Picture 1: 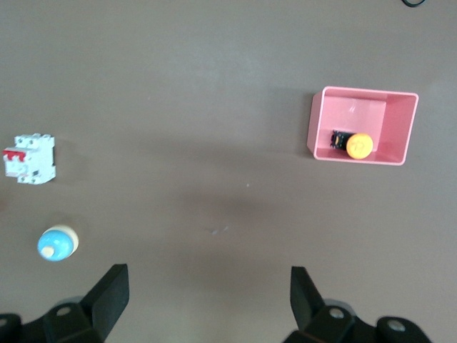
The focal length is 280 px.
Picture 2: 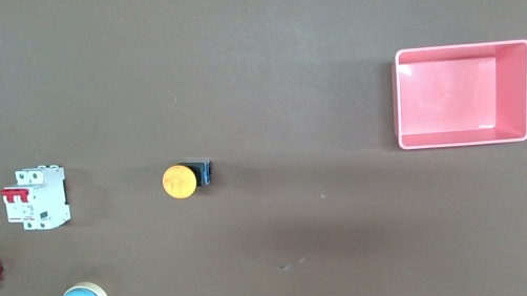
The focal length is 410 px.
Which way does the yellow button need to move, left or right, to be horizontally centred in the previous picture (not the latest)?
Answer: left
